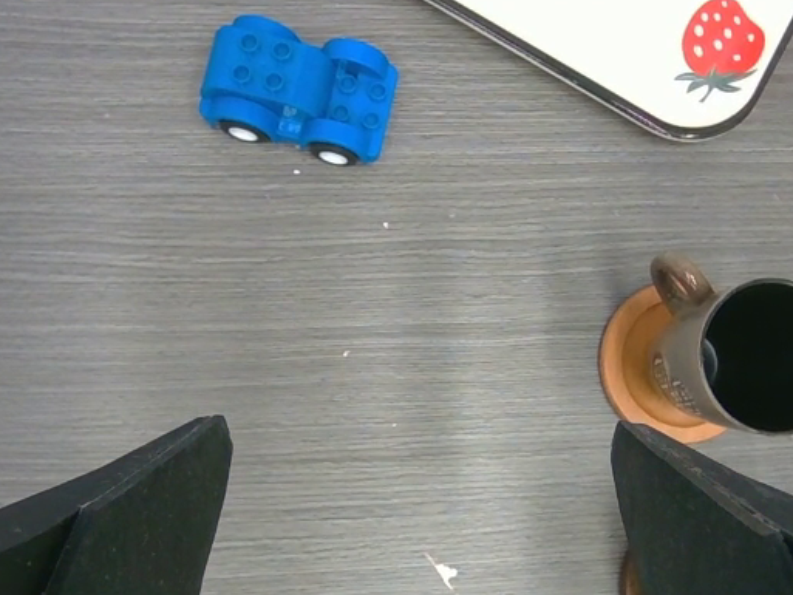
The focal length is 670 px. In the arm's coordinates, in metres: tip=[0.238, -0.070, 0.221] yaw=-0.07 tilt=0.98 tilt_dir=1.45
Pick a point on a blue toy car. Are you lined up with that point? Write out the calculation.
Blue toy car: at (299, 90)
Where the gripper would land, going straight down: (390, 424)
Offset right in the picture ≈ -0.048 m
Offset up in the picture ≈ 0.165 m
Picture right, in the arm's axes = (cos(yaw), sin(yaw)) = (cos(-0.07), sin(-0.07)) = (0.998, -0.070)
Picture up, in the arm's axes = (-sin(yaw), cos(yaw)) = (0.070, 0.998)
Move = offset right * picture right + offset up * picture up = -0.048 * (0.998, -0.070) + 0.165 * (0.070, 0.998) = (-0.036, 0.168) m
Target = tip + move = (0.238, -0.070) + (-0.036, 0.168) = (0.202, 0.098) m
Distance to move = sqrt((-0.036)^2 + 0.168^2) = 0.172 m
Lined up (within 0.02 m)? 0.172 >= 0.02, so no
